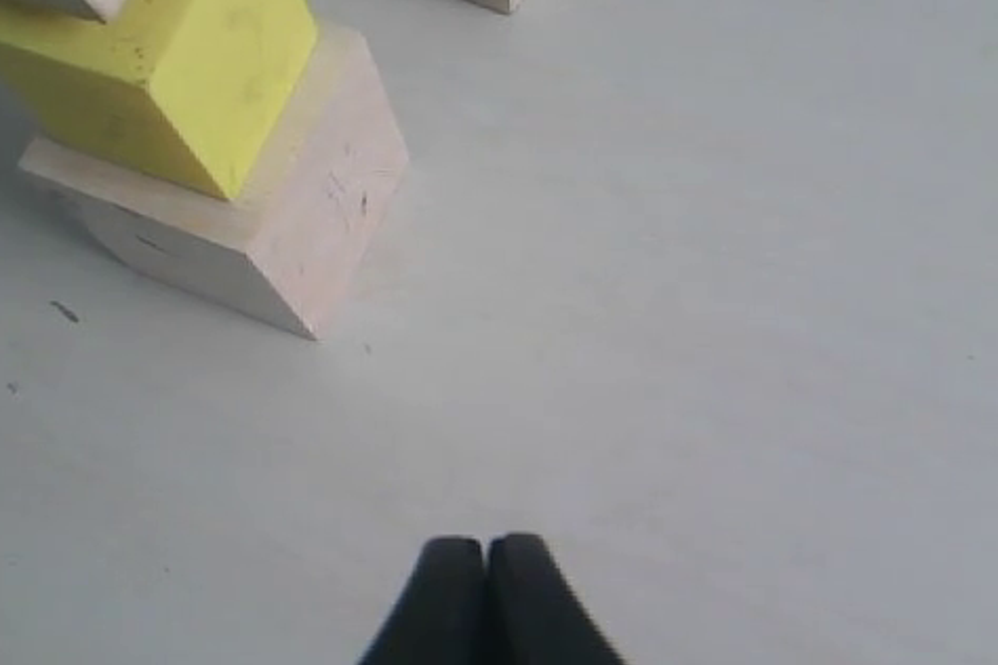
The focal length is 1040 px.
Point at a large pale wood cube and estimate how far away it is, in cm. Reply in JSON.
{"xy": [276, 251], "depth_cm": 31.1}
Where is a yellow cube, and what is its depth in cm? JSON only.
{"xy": [173, 91], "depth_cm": 25.4}
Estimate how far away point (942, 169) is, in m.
0.360
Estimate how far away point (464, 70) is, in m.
0.400
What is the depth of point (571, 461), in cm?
34.1
